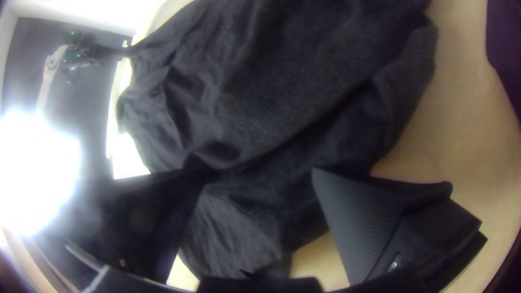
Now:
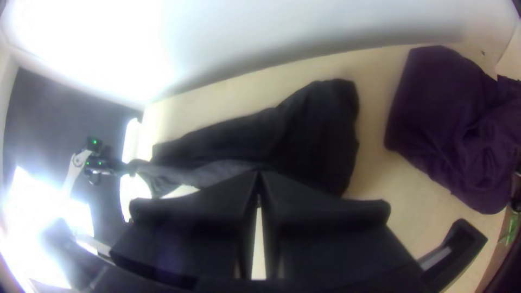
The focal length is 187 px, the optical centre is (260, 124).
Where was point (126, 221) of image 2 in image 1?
[109, 157]
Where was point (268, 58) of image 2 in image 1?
out of view
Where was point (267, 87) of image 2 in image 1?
out of view
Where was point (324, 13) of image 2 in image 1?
out of view
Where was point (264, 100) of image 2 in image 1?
out of view
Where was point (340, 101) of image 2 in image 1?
out of view
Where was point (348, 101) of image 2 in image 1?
out of view
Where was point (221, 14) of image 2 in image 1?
out of view
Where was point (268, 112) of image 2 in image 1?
out of view
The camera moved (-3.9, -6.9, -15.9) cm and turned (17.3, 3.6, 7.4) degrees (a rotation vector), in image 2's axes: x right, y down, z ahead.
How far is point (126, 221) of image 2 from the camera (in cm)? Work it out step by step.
Match in image 1: (109, 157)
Lens distortion: too large to triangulate
Depth by eye ≈ 72.8 cm
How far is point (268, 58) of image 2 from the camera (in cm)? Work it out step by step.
Match in image 1: out of view, so can't triangulate
Depth by eye ≈ 52.6 cm
